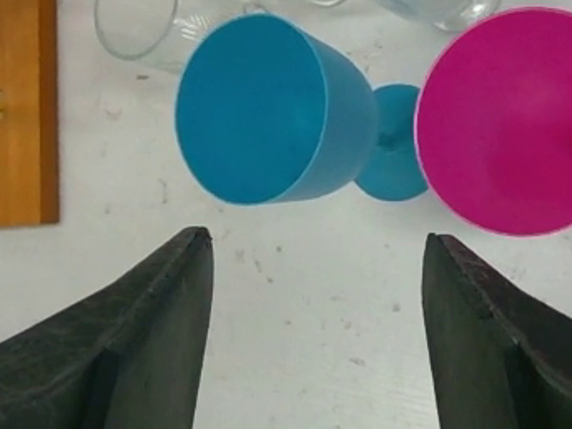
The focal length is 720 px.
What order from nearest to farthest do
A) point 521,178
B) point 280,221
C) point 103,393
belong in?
point 103,393 → point 521,178 → point 280,221

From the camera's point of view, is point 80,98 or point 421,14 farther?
point 80,98

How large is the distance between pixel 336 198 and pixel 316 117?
9.8 centimetres

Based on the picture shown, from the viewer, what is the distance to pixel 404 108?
1.478 feet

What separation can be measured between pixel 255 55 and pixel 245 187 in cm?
6.4

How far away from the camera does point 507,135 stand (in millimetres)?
317

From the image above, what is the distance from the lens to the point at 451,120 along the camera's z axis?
0.937ft

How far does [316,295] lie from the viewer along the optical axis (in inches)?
19.26

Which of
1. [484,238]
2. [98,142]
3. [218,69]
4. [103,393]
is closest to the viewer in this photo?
[103,393]

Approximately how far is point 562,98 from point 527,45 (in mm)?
59

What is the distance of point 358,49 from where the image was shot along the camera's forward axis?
1.548ft

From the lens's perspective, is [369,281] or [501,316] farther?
[369,281]

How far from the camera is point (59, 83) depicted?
2.057 feet

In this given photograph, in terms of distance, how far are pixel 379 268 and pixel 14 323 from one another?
0.357 metres

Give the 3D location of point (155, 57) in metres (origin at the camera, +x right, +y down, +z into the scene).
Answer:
(-0.077, -0.093, 0.427)

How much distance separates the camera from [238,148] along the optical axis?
357 mm

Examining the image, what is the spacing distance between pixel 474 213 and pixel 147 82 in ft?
1.215

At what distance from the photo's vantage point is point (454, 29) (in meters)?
0.432

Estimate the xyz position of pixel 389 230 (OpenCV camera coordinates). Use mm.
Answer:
(67, 9, 460)

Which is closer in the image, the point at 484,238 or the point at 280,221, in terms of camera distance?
the point at 484,238

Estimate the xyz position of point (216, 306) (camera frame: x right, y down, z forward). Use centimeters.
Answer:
(-4.9, 6.6, 53.4)

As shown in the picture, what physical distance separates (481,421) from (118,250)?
51.8 cm

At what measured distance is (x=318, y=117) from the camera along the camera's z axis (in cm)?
39.4
